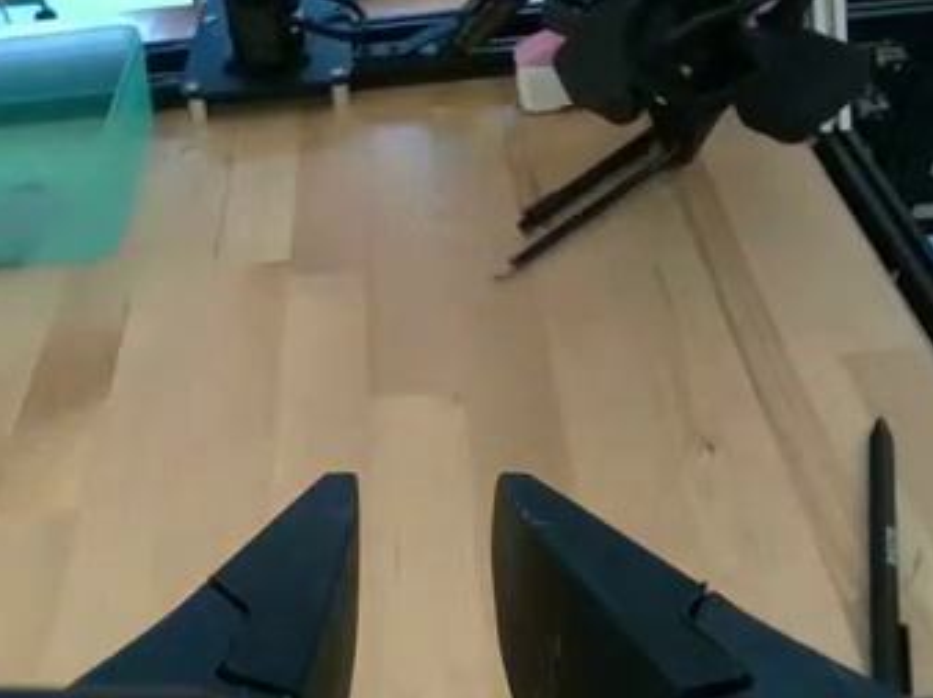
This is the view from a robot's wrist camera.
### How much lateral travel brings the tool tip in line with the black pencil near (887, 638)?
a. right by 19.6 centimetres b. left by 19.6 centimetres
a.

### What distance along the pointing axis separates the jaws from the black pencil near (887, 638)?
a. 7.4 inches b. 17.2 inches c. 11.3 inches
a.

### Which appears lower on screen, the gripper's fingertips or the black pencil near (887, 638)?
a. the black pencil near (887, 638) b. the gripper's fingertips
a.

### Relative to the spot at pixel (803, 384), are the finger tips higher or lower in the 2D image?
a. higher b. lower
b.

